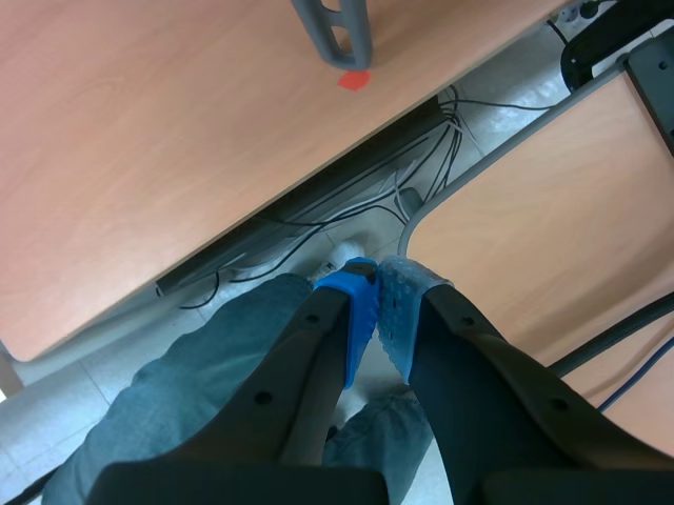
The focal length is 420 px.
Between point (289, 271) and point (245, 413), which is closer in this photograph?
point (245, 413)

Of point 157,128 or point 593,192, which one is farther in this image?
point 157,128

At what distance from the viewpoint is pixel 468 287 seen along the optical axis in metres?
0.38

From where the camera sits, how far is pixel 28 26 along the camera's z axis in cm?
40.1

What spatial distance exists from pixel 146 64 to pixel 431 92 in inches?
10.78

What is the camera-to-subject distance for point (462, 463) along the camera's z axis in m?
0.08

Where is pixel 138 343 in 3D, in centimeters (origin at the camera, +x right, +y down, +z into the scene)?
(-63.8, 26.3, 130.0)

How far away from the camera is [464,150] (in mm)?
1031

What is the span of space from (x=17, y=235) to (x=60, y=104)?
14.6 centimetres

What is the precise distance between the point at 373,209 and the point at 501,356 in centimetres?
106.0

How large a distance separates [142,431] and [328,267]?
0.57 m

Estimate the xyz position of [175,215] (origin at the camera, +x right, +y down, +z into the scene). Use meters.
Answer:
(-0.168, -0.046, 0.421)

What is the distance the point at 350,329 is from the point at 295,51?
351 mm

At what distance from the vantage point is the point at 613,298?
360 millimetres

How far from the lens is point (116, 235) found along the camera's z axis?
16.80 inches

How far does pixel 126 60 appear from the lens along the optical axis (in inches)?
15.73

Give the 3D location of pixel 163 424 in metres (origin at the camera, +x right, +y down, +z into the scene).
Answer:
(-0.289, 0.269, 0.672)

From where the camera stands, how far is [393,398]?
42.56 inches

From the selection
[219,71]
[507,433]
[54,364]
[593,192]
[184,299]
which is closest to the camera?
[507,433]

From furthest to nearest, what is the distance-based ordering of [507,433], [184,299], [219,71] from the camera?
[184,299] → [219,71] → [507,433]

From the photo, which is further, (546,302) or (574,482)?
(546,302)

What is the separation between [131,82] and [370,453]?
0.79m

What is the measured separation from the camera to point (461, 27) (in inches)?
14.07
